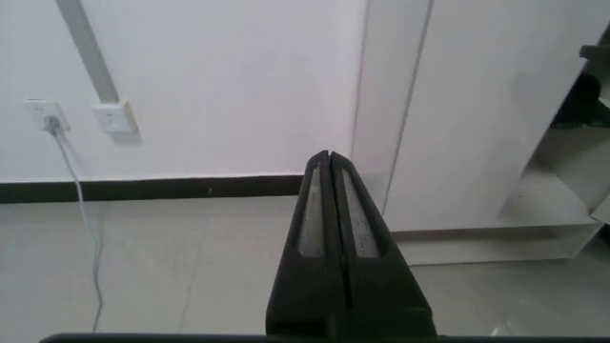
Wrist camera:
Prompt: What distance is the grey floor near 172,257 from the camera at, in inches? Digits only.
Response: 25.8

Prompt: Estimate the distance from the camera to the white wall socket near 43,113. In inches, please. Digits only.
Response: 24.2

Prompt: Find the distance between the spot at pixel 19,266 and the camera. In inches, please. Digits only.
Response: 25.0

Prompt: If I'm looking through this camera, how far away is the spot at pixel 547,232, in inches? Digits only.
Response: 27.9

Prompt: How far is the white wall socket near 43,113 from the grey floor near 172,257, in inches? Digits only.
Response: 15.2

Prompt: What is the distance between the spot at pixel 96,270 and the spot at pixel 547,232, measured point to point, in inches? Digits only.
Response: 39.2

